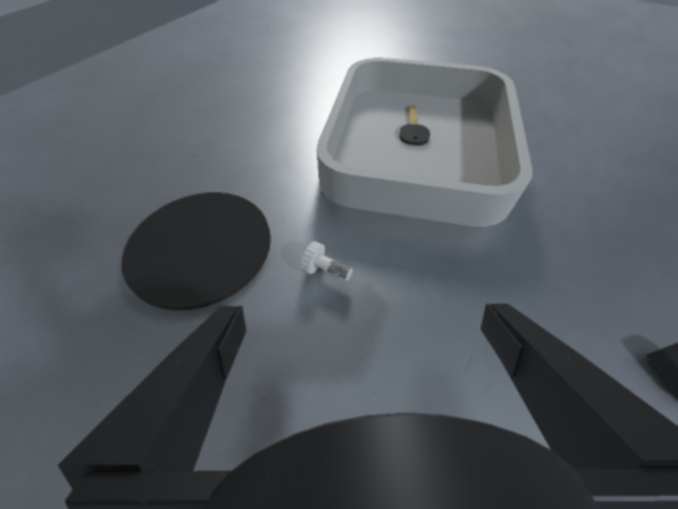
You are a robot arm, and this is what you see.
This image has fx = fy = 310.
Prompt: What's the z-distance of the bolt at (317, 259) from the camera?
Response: 0.187 metres.

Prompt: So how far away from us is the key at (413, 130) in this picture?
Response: 0.271 metres.

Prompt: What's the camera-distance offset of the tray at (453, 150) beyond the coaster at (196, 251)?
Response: 0.060 metres.

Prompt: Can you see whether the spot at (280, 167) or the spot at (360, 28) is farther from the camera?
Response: The spot at (360, 28).

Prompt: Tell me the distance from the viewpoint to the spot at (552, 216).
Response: 0.223 metres.

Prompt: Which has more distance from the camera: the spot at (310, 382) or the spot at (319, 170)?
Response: The spot at (319, 170).

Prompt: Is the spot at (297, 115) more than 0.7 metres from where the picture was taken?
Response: No.

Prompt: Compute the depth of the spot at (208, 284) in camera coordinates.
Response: 0.187 metres.

